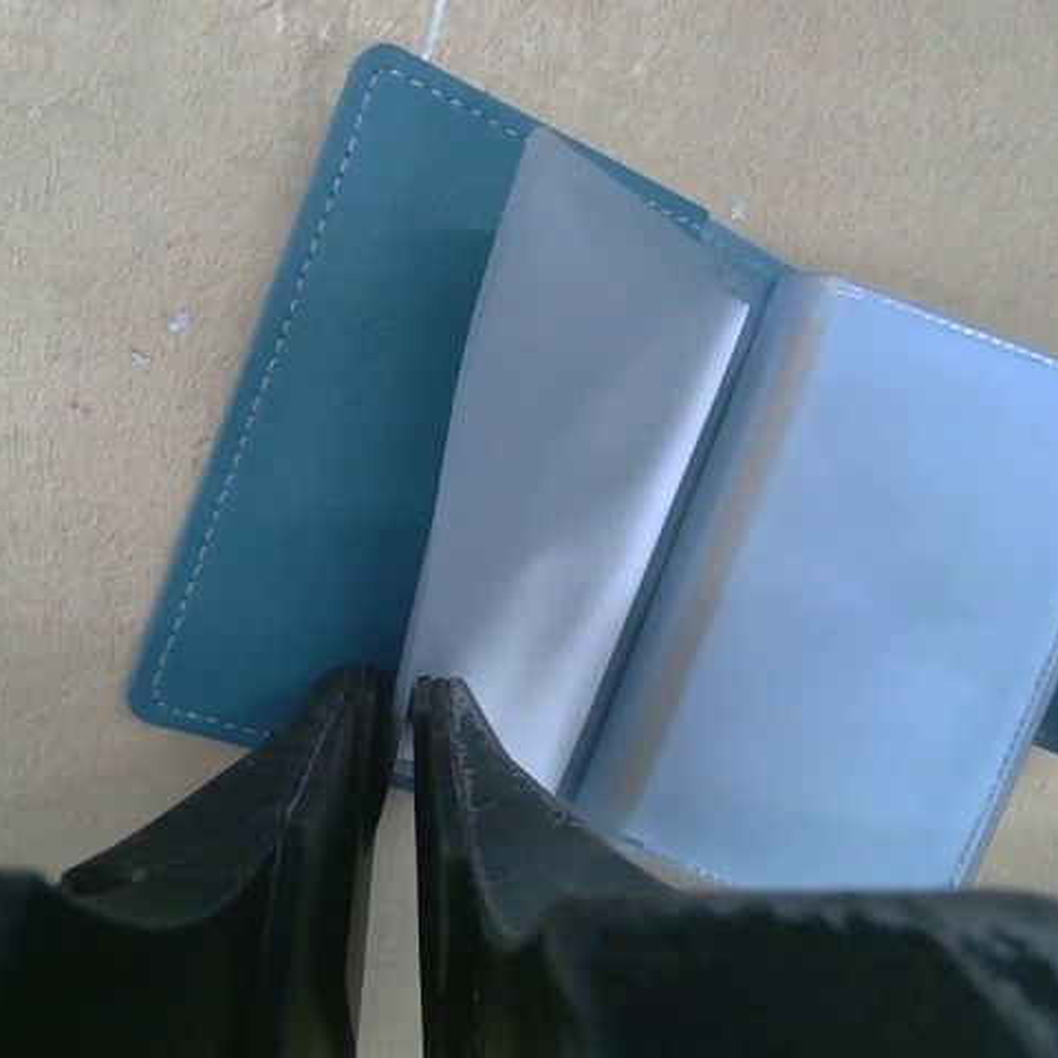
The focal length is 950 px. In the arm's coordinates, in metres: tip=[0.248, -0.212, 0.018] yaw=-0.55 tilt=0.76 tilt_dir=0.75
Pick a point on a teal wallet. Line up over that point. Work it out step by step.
Teal wallet: pixel (292, 578)
Where the gripper would land: (395, 687)
Gap right in the image ≈ -0.015 m
Gap up in the image ≈ 0.017 m
Image right, in the arm's axes = (cos(yaw), sin(yaw)) = (cos(-0.55), sin(-0.55)) = (0.853, -0.523)
Image up, in the arm's axes = (-sin(yaw), cos(yaw)) = (0.523, 0.853)
Move = gap right × image right + gap up × image up = -0.015 × (0.853, -0.523) + 0.017 × (0.523, 0.853) = (-0.004, 0.022) m
Goal = tip + move = (0.248, -0.212) + (-0.004, 0.022) = (0.244, -0.190) m
Distance to move = √((-0.004)² + 0.022²) = 0.022 m
Lined up before the move (within 0.02 m)? 0.022 ≥ 0.02, so no
